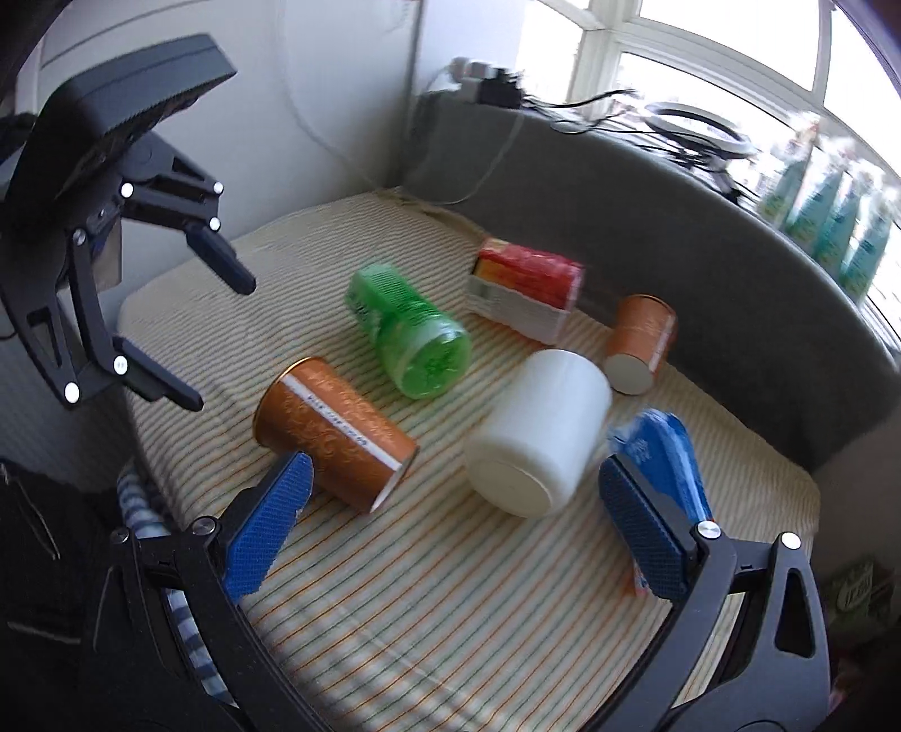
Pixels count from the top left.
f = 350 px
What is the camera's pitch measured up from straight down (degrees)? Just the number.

43

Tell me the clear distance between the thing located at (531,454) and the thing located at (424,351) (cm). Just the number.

4.1

